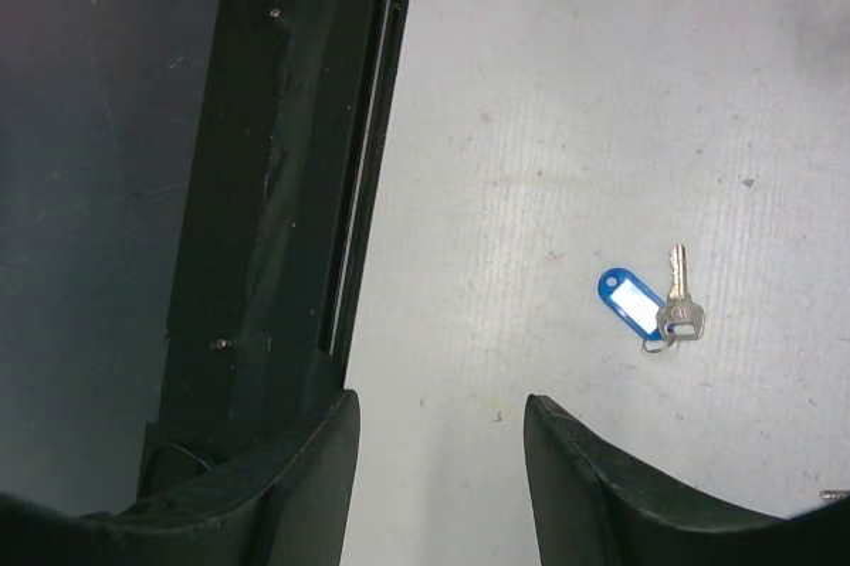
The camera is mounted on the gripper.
The blue tag at 626,294 sideways from the fingers: how far?
(A) left by 10.2 cm (B) right by 10.2 cm
=> B
What forward distance along the gripper's axis separates the fingertips from the blue tag at 626,294?
(A) 27.0 cm (B) 7.3 cm (C) 14.0 cm
=> C
